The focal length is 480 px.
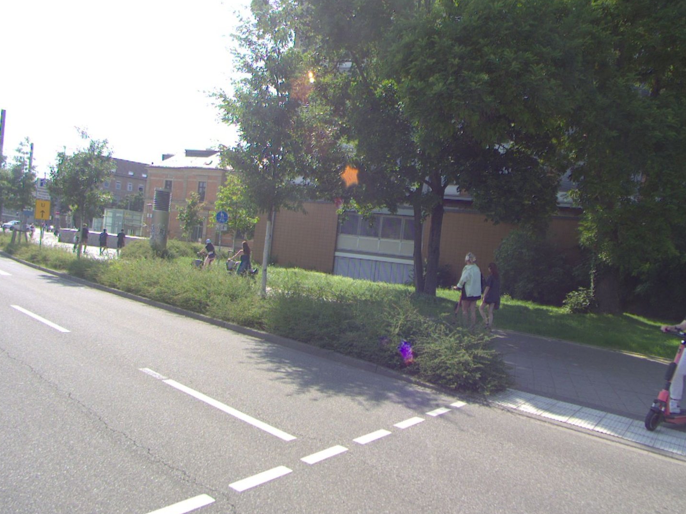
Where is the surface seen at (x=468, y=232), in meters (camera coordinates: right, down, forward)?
(7.36, -1.38, 27.57)

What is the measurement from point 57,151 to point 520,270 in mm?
20767

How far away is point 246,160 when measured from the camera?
995 centimetres

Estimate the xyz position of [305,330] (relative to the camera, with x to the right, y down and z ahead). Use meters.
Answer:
(-0.65, 1.24, 8.34)

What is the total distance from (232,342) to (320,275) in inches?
677

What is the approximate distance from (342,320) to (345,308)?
0.56 meters

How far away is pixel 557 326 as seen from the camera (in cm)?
1330

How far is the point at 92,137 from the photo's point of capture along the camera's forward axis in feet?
60.6

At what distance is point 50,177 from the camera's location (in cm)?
1870

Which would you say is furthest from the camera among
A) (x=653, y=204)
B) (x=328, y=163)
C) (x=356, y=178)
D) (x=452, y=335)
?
(x=356, y=178)

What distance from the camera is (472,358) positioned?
6655 mm

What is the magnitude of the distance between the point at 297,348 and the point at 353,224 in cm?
2280

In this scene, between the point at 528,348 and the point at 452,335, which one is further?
the point at 528,348

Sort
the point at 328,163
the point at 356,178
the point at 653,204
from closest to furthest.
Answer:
1. the point at 328,163
2. the point at 653,204
3. the point at 356,178

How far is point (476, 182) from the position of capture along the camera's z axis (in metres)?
12.5

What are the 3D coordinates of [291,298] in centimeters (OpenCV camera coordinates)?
(-112, 88, 1035)

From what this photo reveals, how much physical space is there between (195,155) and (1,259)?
48942mm

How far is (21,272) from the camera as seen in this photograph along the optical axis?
55.6 ft

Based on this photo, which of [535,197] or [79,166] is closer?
[535,197]

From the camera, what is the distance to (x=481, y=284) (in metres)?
10.3

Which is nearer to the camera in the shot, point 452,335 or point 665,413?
point 665,413

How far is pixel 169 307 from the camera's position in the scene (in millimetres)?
11541

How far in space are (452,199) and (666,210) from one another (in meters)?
29.4
